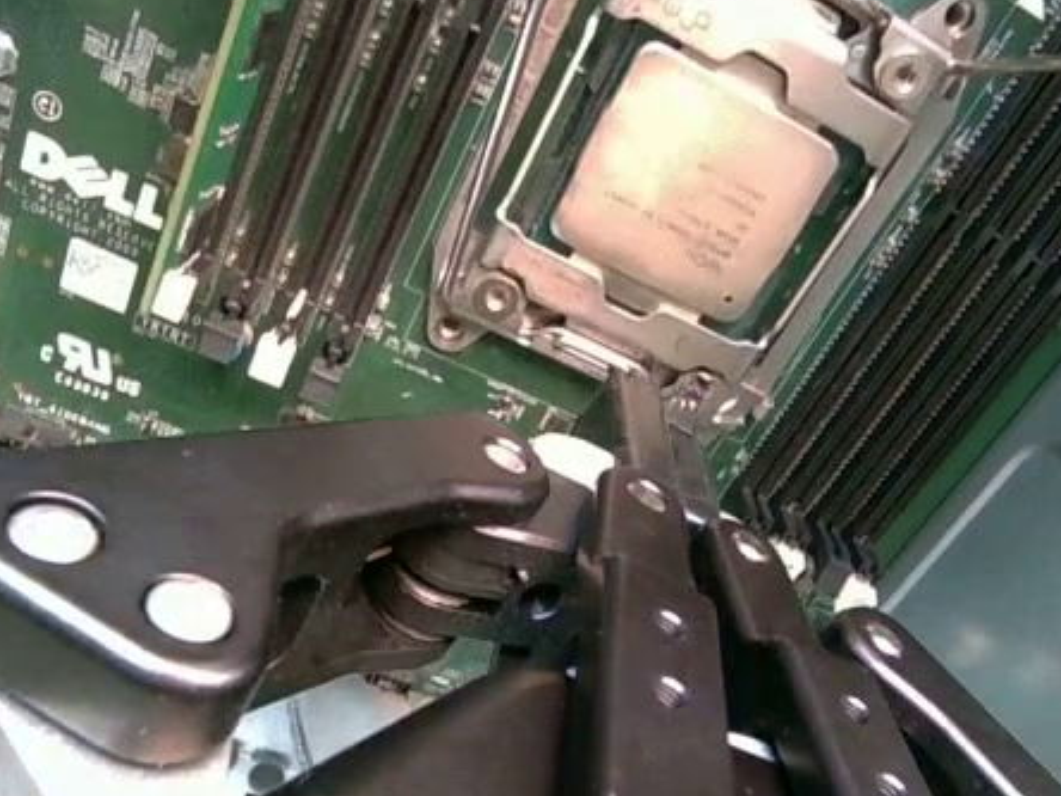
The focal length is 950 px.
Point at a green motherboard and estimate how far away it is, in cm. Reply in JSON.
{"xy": [65, 237], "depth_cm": 18.1}
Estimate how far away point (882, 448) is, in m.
0.208
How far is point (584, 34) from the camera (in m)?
0.164
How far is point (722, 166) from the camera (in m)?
0.169
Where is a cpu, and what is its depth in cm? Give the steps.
Location: (696, 178)
Edge pixels: (592, 129), (794, 239)
Apparent span = sqrt((794 - 592)**2 + (239 - 129)**2) = 230 px
True span ~ 4.3 cm
Depth = focal length * true span / apparent span = 950 * 4.3 / 230 = 17.8 cm
